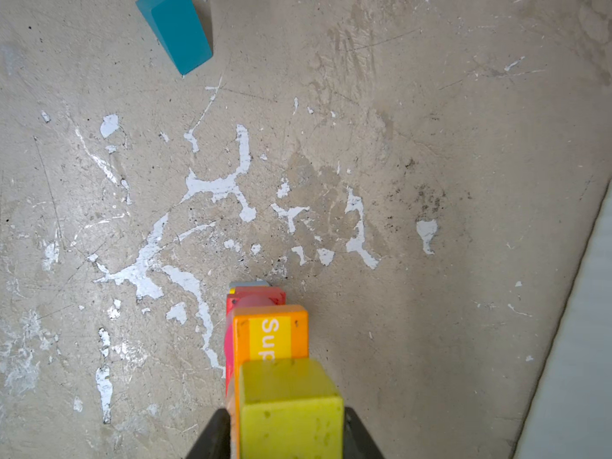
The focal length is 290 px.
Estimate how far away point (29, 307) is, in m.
0.214
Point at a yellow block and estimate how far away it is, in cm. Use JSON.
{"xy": [290, 399], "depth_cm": 7.9}
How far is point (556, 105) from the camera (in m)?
0.288
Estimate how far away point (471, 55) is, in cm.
27.0
